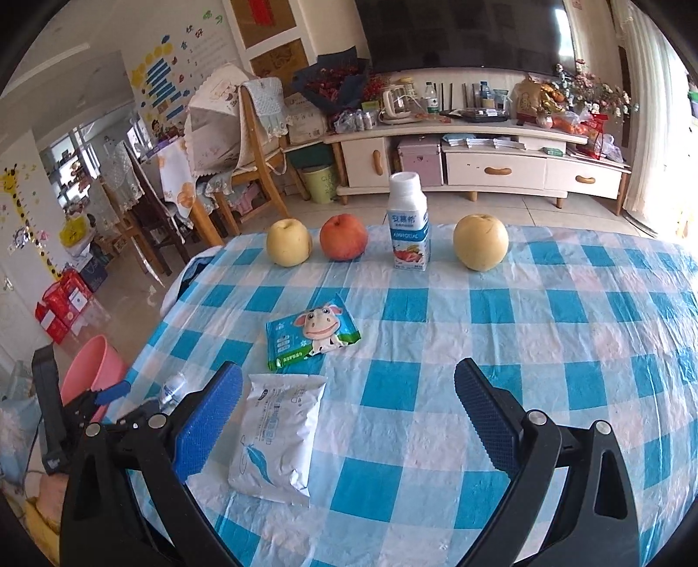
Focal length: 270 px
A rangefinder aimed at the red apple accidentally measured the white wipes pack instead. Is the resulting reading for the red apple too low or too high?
too low

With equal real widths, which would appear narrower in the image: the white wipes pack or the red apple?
the red apple

